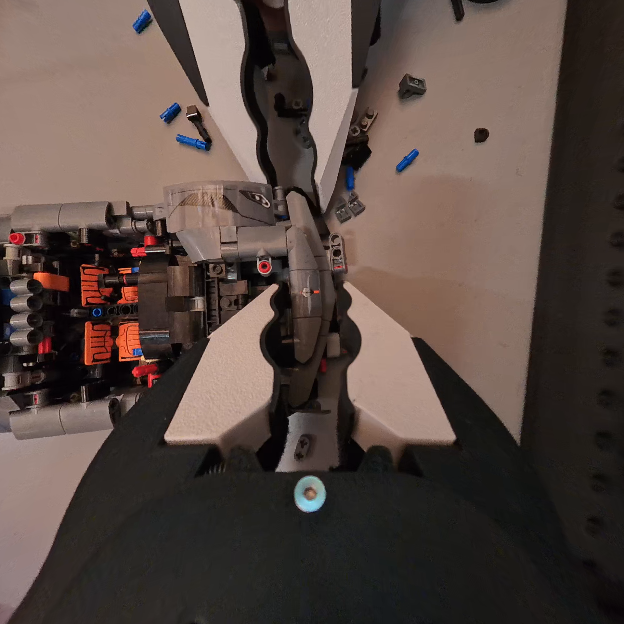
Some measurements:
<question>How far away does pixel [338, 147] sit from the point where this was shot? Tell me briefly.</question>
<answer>138 mm, roughly.</answer>
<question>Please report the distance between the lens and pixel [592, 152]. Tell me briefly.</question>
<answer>Depth: 152 mm.</answer>
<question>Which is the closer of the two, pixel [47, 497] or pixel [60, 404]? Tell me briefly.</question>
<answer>Should be pixel [60, 404].</answer>
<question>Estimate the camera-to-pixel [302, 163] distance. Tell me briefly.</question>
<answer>182 mm, roughly.</answer>
